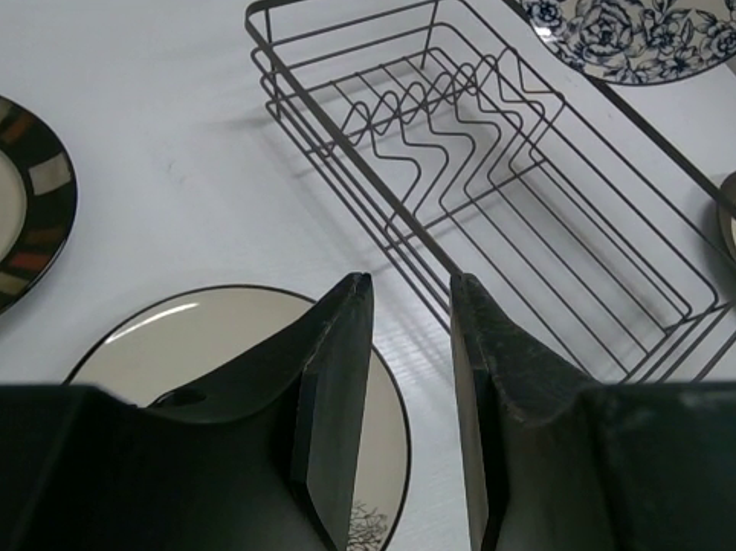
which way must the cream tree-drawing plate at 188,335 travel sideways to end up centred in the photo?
Right.

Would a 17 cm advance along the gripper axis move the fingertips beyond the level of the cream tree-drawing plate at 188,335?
Yes.

